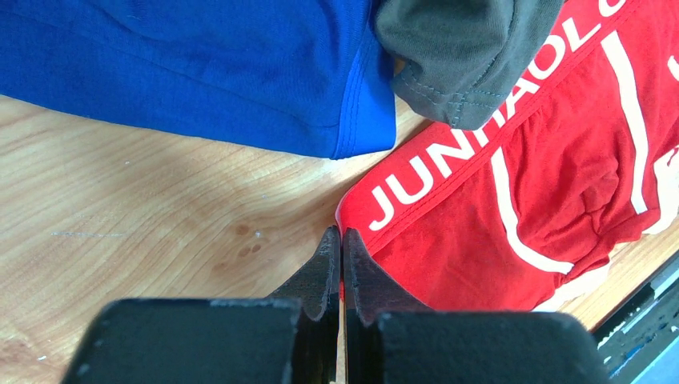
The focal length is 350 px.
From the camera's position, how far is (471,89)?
0.389 feet

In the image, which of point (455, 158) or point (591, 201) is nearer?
point (455, 158)

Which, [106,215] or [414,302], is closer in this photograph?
[414,302]

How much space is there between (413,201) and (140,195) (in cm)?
11.8

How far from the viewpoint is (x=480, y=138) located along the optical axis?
179 mm

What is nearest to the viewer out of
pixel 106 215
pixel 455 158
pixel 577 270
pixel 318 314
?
pixel 318 314

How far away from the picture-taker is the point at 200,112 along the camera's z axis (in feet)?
0.405

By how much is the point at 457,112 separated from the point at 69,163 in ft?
0.444

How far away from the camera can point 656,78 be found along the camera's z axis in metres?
0.222

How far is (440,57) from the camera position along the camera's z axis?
0.356 ft

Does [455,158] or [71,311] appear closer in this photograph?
[71,311]

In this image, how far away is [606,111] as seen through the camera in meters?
0.216

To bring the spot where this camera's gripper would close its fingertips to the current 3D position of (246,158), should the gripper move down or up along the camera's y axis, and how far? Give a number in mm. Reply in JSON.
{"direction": "up", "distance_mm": 32}

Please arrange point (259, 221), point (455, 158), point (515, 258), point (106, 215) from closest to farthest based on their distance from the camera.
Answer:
point (106, 215) < point (259, 221) < point (455, 158) < point (515, 258)

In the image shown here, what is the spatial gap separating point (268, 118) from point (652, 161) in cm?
28.2

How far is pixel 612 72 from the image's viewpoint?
0.687 ft

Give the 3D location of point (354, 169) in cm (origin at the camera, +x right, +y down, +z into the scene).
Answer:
(0.4, -1.2, 16.2)

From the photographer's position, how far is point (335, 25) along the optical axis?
11.7cm

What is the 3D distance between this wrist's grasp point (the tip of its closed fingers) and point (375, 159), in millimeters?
41

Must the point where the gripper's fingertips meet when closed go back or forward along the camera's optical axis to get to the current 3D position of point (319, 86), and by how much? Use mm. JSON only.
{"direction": "back", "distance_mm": 22}

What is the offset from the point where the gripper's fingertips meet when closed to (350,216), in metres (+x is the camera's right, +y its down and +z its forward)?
(0.003, -0.008, 0.011)

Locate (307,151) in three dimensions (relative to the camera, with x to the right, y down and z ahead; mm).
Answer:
(-15, -18, 141)

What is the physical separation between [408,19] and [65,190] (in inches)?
5.06

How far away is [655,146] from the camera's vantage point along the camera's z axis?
24.4 cm

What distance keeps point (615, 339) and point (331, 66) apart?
0.412m

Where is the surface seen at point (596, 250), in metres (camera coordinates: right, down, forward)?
(0.181, 0.039, 0.246)

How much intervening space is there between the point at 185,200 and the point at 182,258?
25 mm
